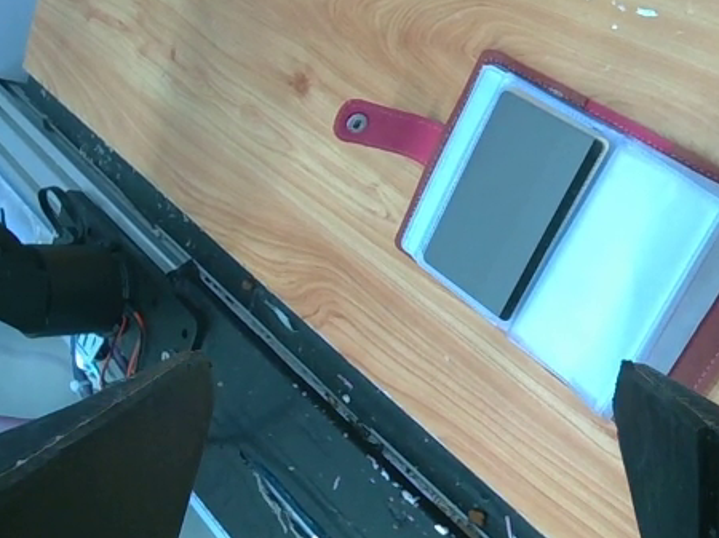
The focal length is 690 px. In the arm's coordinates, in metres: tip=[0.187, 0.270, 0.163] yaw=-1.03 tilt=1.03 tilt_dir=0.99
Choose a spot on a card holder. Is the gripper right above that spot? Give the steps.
Card holder: pixel (598, 251)
Spot straight below the gripper: (637, 334)
Gap right in the image ~ -0.016 m
Gap up in the image ~ 0.032 m
Image right, in the arm's axes = (cos(yaw), sin(yaw)) = (cos(-1.03), sin(-1.03)) = (0.515, -0.857)
Image up, in the arm's axes = (-sin(yaw), cos(yaw)) = (0.857, 0.515)
Move = gap right * image right + gap up * image up = -0.016 * (0.515, -0.857) + 0.032 * (0.857, 0.515) = (0.019, 0.030) m
Target = tip + move = (0.187, 0.270) + (0.019, 0.030) = (0.206, 0.300) m
Length of the move = sqrt(0.019**2 + 0.030**2) = 0.036 m
Lined up (within 0.02 m)? 0.036 >= 0.02, so no
